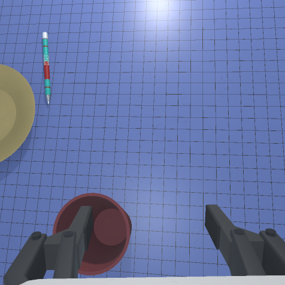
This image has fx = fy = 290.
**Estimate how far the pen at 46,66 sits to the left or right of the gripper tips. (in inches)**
Approximately 5.4 in left.

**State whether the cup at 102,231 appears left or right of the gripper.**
I'd say left.

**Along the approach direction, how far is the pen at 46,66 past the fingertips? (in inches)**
Still 11.6 in.

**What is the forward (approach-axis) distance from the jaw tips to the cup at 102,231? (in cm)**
Something like 18.1 cm.

